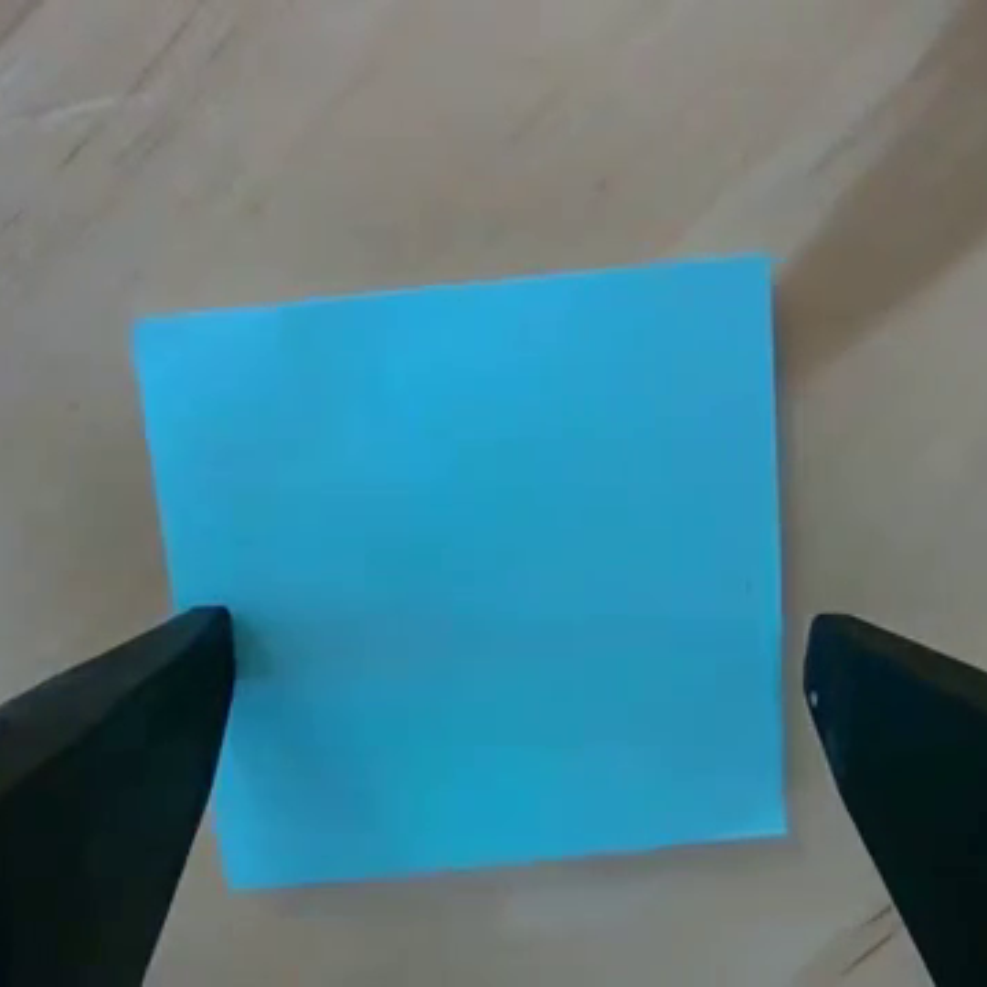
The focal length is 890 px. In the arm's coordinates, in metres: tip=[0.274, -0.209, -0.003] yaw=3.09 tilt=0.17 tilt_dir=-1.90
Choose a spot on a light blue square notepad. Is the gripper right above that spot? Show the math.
Light blue square notepad: pixel (467, 461)
Spot straight below the gripper: (536, 643)
Error right in the image ≈ -0.009 m
Error up in the image ≈ 0.024 m
Image right, in the arm's axes = (cos(yaw), sin(yaw)) = (cos(3.09), sin(3.09)) = (-0.999, 0.052)
Image up, in the arm's axes = (-sin(yaw), cos(yaw)) = (-0.052, -0.999)
Move = error right × image right + error up × image up = -0.009 × (-0.999, 0.052) + 0.024 × (-0.052, -0.999) = (0.008, -0.024) m
New position = tip + move = (0.274, -0.209) + (0.008, -0.024) = (0.282, -0.233) m
Distance to move = √(0.008² + (-0.024)²) = 0.025 m
Lined up (within 0.02 m)? 0.025 ≥ 0.02, so no
